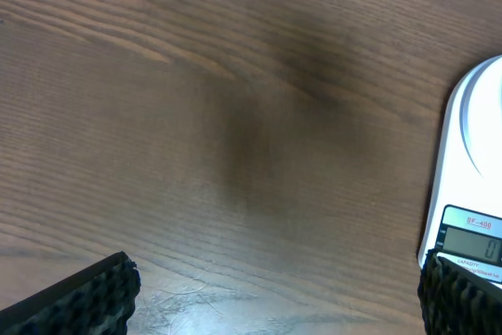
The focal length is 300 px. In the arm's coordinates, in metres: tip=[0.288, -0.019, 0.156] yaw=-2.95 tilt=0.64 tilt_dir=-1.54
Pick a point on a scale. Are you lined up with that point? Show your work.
Scale: at (499, 229)
Spot straight below the gripper: (256, 241)
Gap right in the image ≈ 0.209 m
Gap up in the image ≈ 0.011 m
Image right, in the arm's axes = (cos(yaw), sin(yaw)) = (cos(-2.95), sin(-2.95)) = (-0.982, -0.190)
Image up, in the arm's axes = (-sin(yaw), cos(yaw)) = (0.190, -0.982)
Move = gap right × image right + gap up × image up = 0.209 × (-0.982, -0.190) + 0.011 × (0.190, -0.982) = (-0.203, -0.051) m
Goal = tip + move = (0.288, -0.019) + (-0.203, -0.051) = (0.085, -0.070) m
Length of the move = √((-0.203)² + (-0.051)²) = 0.209 m
Lined up (within 0.02 m)? 0.209 ≥ 0.02, so no
